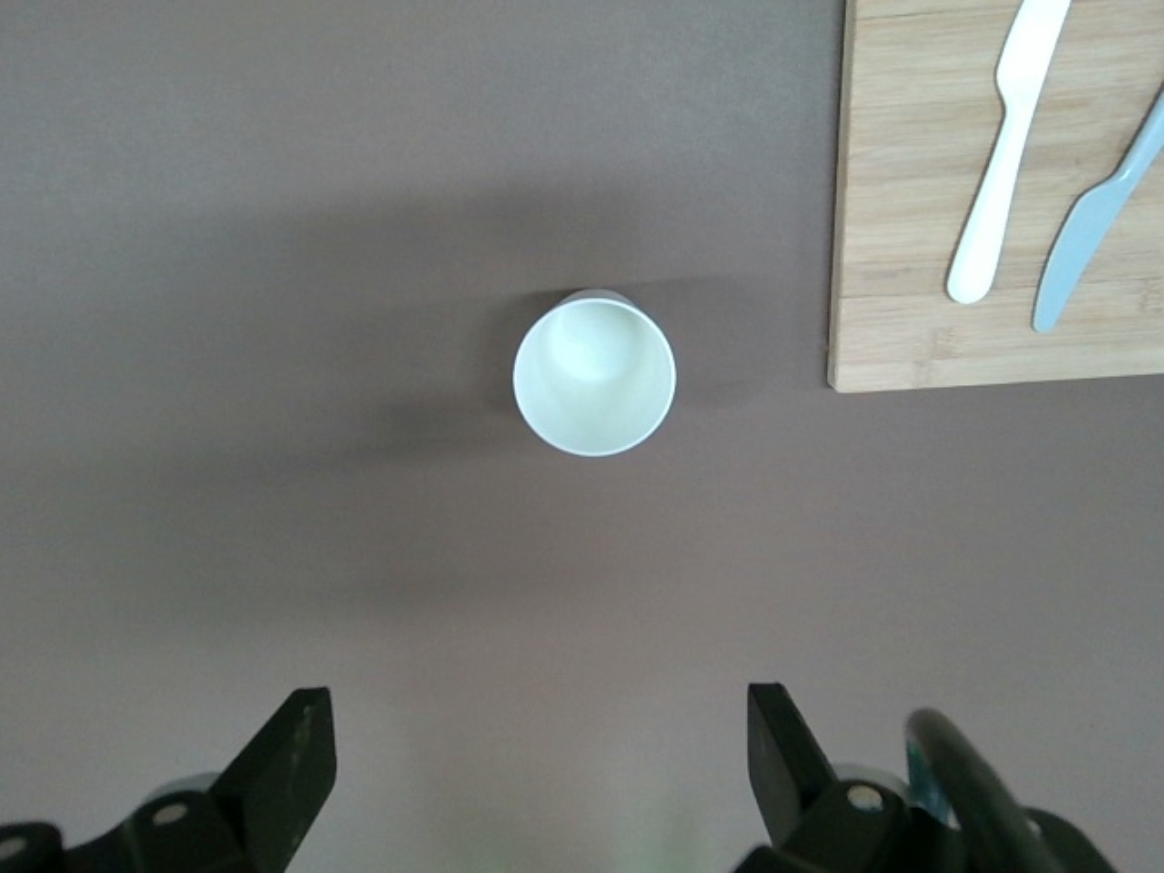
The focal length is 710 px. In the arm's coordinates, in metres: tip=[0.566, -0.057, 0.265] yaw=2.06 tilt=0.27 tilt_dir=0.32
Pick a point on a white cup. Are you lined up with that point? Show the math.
White cup: pixel (595, 362)
Going straight down, the gripper lands at: (581, 384)
Offset right in the picture ≈ 0.007 m
Offset up in the picture ≈ 0.007 m
Picture right, in the arm's axes = (cos(yaw), sin(yaw)) = (cos(2.06), sin(2.06)) = (-0.470, 0.883)
Picture up, in the arm's axes = (-sin(yaw), cos(yaw)) = (-0.883, -0.470)
Move = offset right * picture right + offset up * picture up = 0.007 * (-0.470, 0.883) + 0.007 * (-0.883, -0.470) = (-0.009, 0.003) m
New position = tip + move = (0.566, -0.057) + (-0.009, 0.003) = (0.557, -0.054) m
Distance to move = sqrt((-0.009)^2 + 0.003^2) = 0.009 m
Lined up (within 0.02 m)? 0.009 < 0.02, so yes
